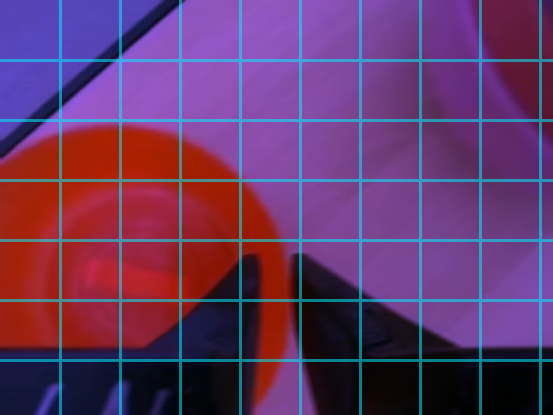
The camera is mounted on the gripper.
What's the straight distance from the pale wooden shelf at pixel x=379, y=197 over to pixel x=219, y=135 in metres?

Approximately 0.08 meters.

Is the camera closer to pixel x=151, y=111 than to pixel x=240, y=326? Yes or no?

No.

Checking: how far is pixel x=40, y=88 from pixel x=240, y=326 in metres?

Approximately 1.26 meters.

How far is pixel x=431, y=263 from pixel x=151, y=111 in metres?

Approximately 0.14 meters.

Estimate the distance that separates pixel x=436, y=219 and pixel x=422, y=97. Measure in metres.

Approximately 0.06 meters.

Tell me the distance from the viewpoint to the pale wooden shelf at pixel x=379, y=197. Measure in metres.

Approximately 0.17 meters.

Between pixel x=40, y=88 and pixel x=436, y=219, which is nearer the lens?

Pixel x=436, y=219.

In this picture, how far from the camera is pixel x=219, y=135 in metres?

Approximately 0.17 meters.

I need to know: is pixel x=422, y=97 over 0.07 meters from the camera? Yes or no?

Yes.

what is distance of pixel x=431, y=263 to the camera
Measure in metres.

Approximately 0.17 meters.

